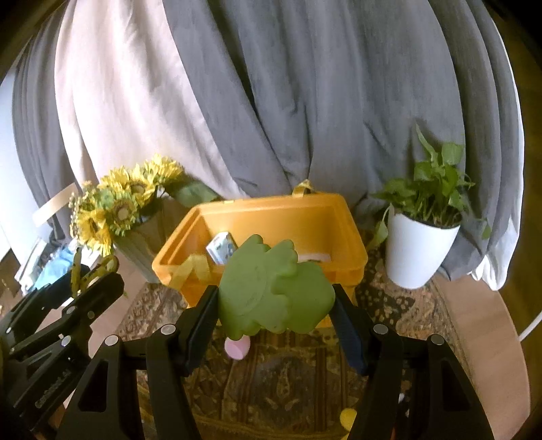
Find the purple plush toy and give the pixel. Purple plush toy not visible.
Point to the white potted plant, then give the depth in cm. (420, 250), 27.3cm
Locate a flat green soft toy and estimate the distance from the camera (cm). (271, 294), 8.9cm
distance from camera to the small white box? 39.5cm.
